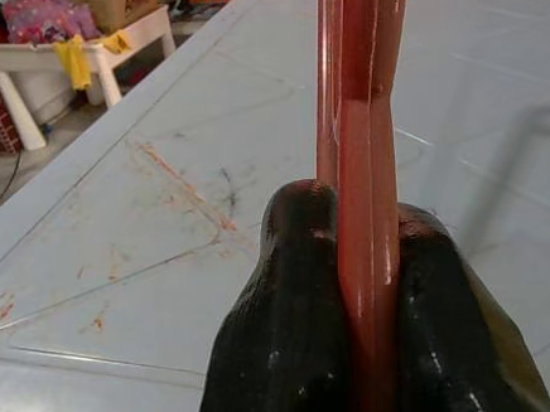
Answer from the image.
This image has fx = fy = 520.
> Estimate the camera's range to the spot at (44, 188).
The depth at the spot at (44, 188) is 297 millimetres.
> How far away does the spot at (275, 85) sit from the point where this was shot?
The estimated depth of the spot at (275, 85) from the camera is 382 millimetres.
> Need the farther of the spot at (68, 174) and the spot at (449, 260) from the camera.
Between the spot at (449, 260) and the spot at (68, 174), the one that lies farther from the camera is the spot at (68, 174).
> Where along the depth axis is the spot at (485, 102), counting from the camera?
The estimated depth of the spot at (485, 102) from the camera is 316 millimetres.
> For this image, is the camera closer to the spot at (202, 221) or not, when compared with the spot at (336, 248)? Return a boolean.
false
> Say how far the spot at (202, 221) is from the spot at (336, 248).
Measured in 3D, the distance from the spot at (202, 221) to the spot at (336, 248) is 189 millimetres.
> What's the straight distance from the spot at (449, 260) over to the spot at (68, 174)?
The spot at (68, 174) lies at a distance from the spot at (449, 260) of about 281 millimetres.
